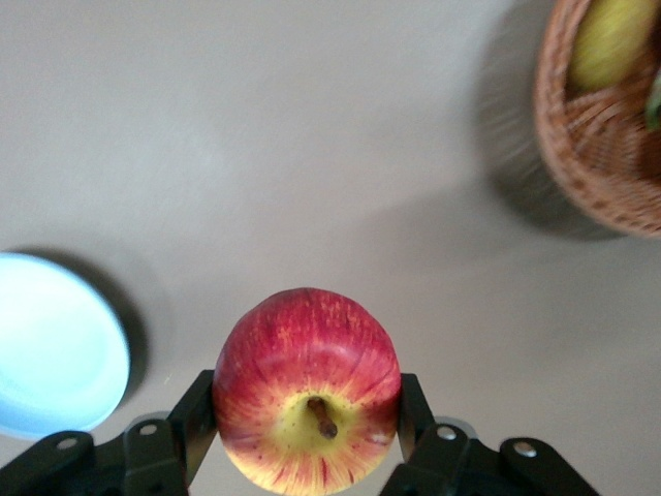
(1) camera to the surface at column 614, row 217 distance pls
Use centimeters. Round it. Digits only.
Solution: 31
(2) camera to the surface at column 597, row 380 distance pls
Use centimeters. Round it. Digits only.
Solution: 42
(3) camera to the surface at column 295, row 386 distance pls
Use centimeters. Round it. Digits only.
Solution: 12
(4) camera to the surface at column 142, row 114 distance pls
Use centimeters. Round it. Digits only.
Solution: 35
